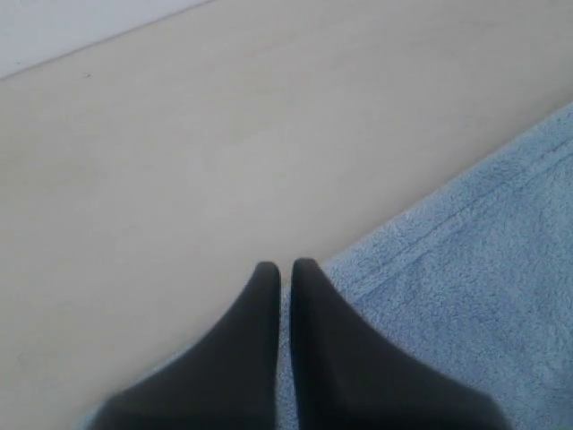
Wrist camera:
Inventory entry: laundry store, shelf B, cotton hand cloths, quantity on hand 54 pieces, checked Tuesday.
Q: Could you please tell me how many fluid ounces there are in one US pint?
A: There are 16 US fluid ounces in one US pint.
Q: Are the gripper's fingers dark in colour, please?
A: Yes, the gripper's fingers are dark.
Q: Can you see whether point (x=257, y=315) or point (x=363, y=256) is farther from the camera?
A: Point (x=363, y=256)
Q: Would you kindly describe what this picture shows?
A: A light blue towel lies on a plain beige surface, with the two dark fingers of a gripper in front of it at the bottom of the picture.
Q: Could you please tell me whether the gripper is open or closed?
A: The gripper looks almost closed, with only a narrow gap between its fingers.
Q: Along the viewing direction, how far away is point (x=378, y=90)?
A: 26.6 centimeters
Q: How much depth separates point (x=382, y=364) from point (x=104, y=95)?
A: 22.9 centimeters
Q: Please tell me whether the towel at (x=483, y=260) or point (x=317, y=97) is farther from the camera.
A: Point (x=317, y=97)
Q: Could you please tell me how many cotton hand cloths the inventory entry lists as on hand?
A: The entry lists 54 pieces on hand.
